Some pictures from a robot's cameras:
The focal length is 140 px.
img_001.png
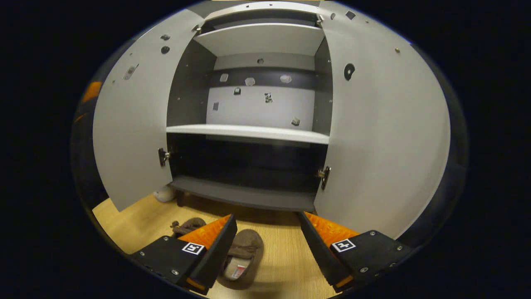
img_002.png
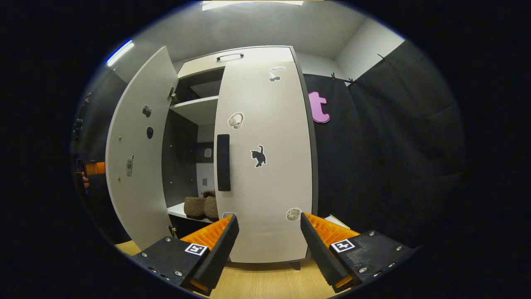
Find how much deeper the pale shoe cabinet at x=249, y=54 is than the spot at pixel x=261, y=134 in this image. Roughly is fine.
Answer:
approx. 6 cm
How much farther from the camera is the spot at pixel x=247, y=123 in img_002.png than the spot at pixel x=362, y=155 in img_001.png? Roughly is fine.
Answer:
19 cm
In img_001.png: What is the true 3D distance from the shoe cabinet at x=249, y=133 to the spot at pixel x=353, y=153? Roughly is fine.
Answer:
approx. 21 cm
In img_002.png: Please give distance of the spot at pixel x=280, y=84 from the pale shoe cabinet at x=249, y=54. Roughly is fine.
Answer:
approx. 25 cm
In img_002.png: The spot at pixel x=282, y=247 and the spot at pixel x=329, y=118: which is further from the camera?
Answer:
the spot at pixel x=329, y=118
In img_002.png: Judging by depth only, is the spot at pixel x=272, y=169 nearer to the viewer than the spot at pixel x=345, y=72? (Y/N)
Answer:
Y
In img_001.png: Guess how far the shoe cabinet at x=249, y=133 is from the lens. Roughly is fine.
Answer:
approx. 28 cm
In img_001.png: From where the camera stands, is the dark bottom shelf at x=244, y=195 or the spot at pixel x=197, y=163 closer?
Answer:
the dark bottom shelf at x=244, y=195
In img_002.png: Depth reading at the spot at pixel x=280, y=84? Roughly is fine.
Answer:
approx. 37 cm
